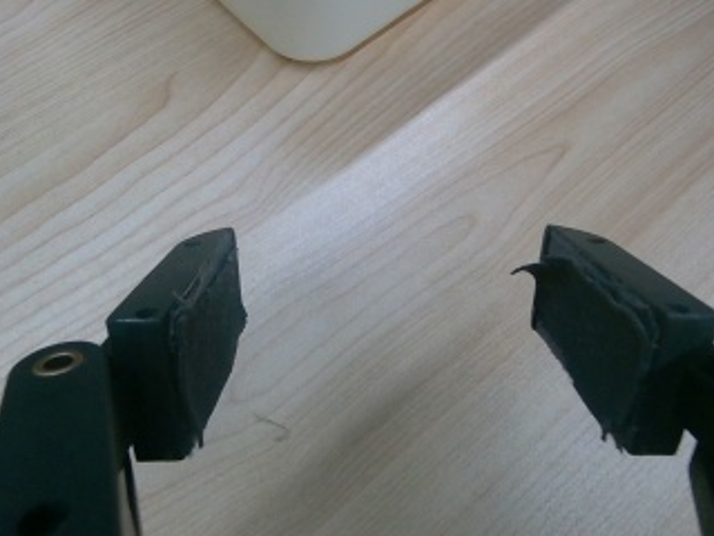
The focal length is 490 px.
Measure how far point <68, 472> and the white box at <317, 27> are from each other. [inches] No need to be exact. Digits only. 7
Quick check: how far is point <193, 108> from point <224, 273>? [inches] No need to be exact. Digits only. 5
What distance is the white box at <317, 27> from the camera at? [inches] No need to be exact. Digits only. 7
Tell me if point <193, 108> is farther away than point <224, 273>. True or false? True.
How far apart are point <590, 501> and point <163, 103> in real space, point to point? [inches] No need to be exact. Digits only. 8
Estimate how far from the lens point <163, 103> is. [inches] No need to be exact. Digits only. 8
